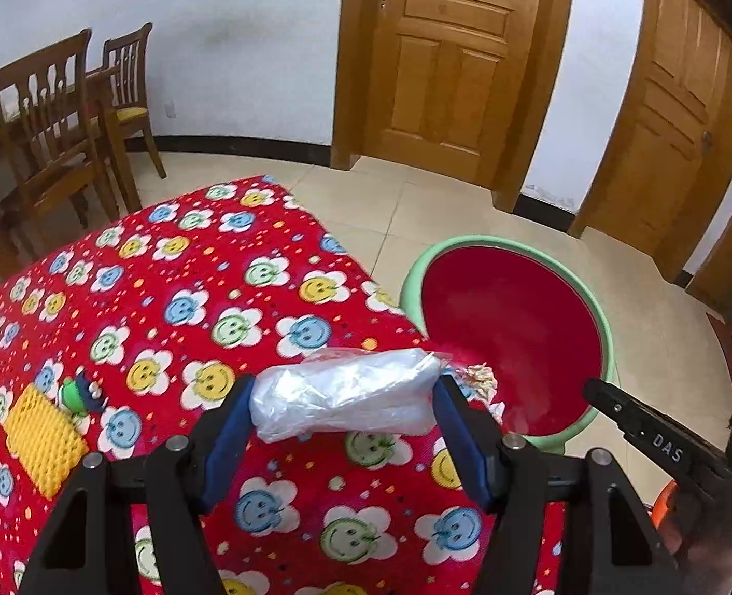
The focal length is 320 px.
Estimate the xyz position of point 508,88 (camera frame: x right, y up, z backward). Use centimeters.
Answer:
(72.5, 103.3, -122.7)

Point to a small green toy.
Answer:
(76, 395)

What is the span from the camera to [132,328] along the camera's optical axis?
19.9cm

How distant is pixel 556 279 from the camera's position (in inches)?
13.51

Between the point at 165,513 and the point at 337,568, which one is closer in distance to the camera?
the point at 165,513

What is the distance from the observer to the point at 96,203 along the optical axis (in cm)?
126.0

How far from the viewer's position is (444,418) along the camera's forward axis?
10.1 centimetres

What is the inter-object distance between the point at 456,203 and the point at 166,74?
1.88 metres

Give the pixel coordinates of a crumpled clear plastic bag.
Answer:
(343,392)

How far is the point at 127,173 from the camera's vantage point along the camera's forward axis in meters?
1.06

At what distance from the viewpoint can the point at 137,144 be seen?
1.65m

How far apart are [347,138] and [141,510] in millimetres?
1635

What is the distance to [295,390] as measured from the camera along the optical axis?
0.338 feet

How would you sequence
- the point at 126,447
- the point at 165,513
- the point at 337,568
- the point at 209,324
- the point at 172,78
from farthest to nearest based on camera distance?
the point at 172,78 > the point at 209,324 > the point at 126,447 > the point at 337,568 > the point at 165,513

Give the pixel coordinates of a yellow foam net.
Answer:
(40, 438)

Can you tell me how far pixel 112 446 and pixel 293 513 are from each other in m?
0.12

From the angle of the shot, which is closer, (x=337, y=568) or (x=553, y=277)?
(x=337, y=568)

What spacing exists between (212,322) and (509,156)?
5.246ft

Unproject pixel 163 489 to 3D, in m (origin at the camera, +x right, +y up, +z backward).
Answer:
(-0.045, -0.043, -0.051)

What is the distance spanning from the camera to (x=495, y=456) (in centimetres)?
7.1

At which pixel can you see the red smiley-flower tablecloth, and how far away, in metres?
[229,285], 0.240 metres
